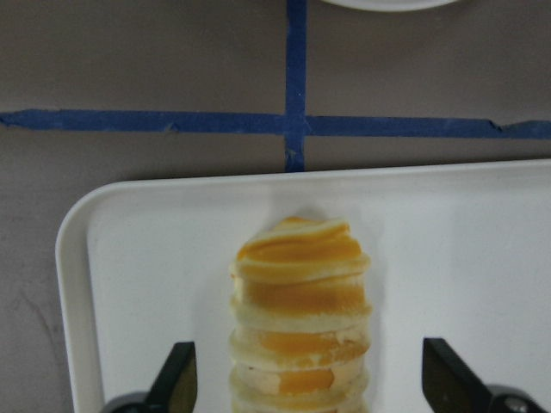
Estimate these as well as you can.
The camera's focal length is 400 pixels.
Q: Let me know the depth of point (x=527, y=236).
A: 21.7 cm
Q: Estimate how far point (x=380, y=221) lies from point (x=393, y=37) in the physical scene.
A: 9.3 cm
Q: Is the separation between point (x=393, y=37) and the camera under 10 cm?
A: no
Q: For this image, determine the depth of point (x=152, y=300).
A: 20.2 cm
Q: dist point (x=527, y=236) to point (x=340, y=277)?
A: 11.6 cm
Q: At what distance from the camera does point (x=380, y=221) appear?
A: 20.8 cm
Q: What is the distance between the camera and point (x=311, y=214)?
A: 20.4 cm
